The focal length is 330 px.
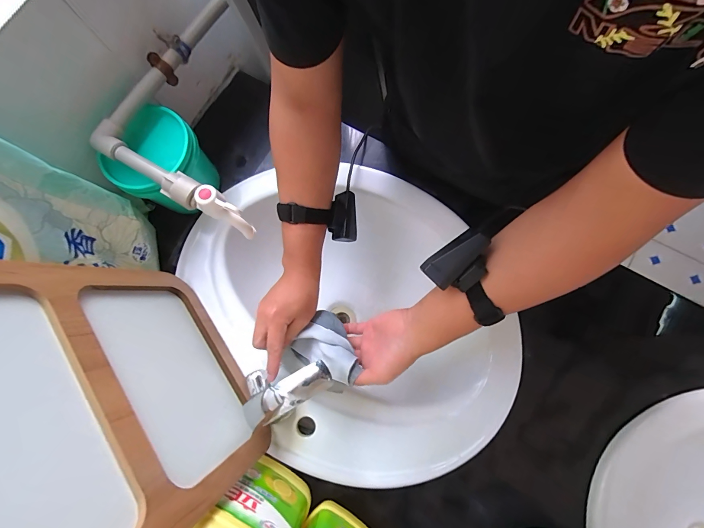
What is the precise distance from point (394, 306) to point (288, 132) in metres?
0.36

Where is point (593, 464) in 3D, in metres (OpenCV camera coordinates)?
(0.340, 0.282, 0.460)

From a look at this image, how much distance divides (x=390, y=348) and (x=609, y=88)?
0.32m

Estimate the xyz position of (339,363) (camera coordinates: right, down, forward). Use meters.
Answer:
(-0.016, 0.129, 0.422)

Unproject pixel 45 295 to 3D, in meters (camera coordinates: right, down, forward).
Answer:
(-0.298, 0.031, 0.317)

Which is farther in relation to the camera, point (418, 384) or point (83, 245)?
point (418, 384)

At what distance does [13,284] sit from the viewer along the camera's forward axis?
0.982 feet

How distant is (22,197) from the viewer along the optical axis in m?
0.35

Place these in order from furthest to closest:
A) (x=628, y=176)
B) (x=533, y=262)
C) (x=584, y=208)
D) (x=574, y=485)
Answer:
1. (x=574, y=485)
2. (x=533, y=262)
3. (x=584, y=208)
4. (x=628, y=176)

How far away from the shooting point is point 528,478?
1.489ft

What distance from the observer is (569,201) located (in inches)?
11.49

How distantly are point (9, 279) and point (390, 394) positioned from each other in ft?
1.51

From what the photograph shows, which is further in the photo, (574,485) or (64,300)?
(574,485)

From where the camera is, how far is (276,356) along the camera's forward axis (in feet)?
1.37

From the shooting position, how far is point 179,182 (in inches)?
16.37

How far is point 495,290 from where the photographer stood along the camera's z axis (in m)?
0.34

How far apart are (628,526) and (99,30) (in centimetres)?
93.4

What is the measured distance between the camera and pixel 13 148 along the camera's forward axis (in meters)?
0.34

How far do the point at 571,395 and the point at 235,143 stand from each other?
0.68 metres

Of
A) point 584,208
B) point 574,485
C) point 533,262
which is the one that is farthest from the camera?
point 574,485

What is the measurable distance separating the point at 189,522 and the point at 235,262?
352 mm

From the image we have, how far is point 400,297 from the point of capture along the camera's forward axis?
0.60m

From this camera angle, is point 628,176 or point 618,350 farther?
point 618,350
